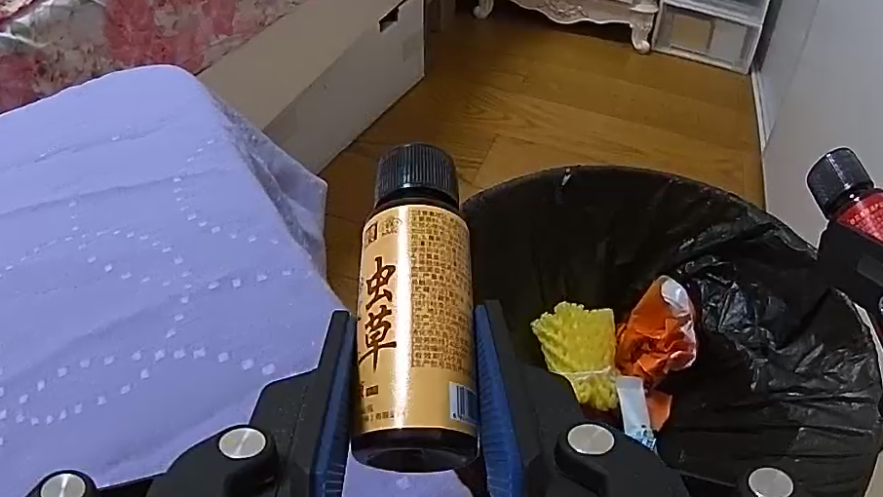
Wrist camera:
Which image half, right or left, should the arm drop a lid in so it is on the other side from the orange wrapper located at (x=660, y=335)? Format: JSON
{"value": "left"}
Would pushing the orange wrapper located at (x=660, y=335) to the left, as seen from the camera, move it toward the gold-labelled bottle located at (x=416, y=335)? Format: JSON
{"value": "yes"}
Suppose the gold-labelled bottle located at (x=416, y=335) and the orange wrapper located at (x=660, y=335) were shifted, keeping their distances from the camera, so it looked straight through both. Which would be at the back, the orange wrapper located at (x=660, y=335) or the gold-labelled bottle located at (x=416, y=335)? Format: JSON
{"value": "the orange wrapper"}
